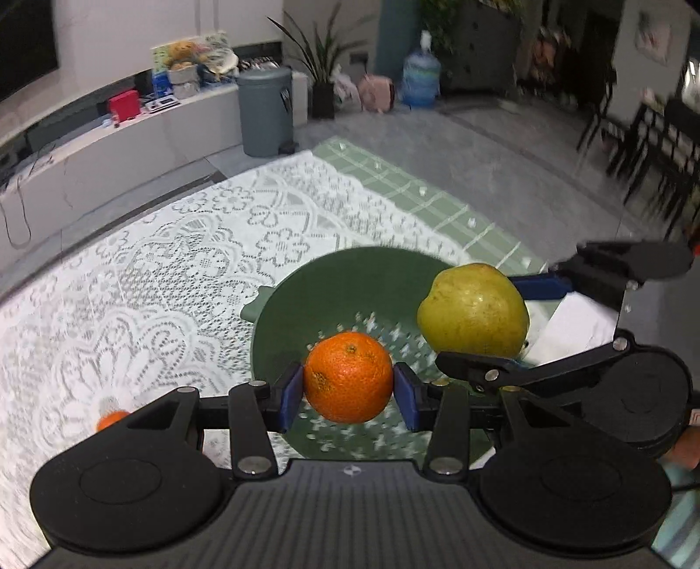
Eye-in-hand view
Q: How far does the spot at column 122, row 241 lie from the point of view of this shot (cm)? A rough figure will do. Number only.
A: 39
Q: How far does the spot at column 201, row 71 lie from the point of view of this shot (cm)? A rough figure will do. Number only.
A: 122
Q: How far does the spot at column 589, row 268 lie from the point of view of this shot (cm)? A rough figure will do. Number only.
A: 15
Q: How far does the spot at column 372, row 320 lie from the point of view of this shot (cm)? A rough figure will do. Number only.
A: 33
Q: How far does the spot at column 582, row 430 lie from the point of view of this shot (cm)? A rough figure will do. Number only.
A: 6
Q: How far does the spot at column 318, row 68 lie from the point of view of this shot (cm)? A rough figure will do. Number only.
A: 155
